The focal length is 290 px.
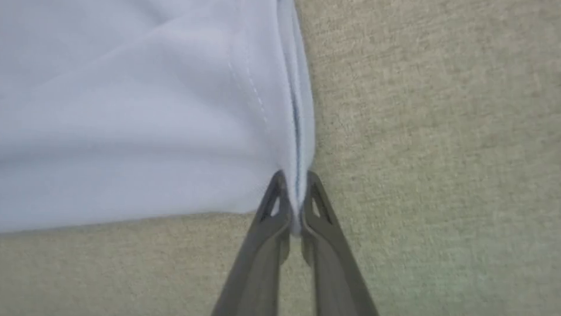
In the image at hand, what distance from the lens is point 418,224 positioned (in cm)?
12.2

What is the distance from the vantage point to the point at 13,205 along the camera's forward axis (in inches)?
7.12

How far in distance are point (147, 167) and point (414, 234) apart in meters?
0.13

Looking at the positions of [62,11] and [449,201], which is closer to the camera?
[449,201]

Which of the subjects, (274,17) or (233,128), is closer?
(274,17)

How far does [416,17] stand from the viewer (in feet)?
0.36

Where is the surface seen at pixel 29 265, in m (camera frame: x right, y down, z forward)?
(-0.176, 0.076, 0.200)

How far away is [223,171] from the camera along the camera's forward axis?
0.13 metres

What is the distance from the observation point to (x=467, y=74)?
0.11m

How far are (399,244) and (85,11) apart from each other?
199mm

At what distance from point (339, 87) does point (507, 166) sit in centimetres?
7.2

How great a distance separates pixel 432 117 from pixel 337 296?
86 millimetres

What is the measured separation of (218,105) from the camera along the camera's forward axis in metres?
0.13

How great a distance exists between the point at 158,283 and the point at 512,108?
0.640ft

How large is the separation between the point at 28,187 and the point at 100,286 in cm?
7.6

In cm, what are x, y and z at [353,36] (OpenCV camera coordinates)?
(3.1, -5.1, 11.9)

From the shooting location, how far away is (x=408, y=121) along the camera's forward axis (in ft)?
0.39

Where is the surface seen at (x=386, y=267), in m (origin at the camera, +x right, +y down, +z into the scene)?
(0.047, 0.048, 0.128)

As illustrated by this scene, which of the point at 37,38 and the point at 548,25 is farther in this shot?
the point at 37,38

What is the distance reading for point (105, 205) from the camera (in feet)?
0.53

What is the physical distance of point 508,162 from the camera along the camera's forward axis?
0.11 meters
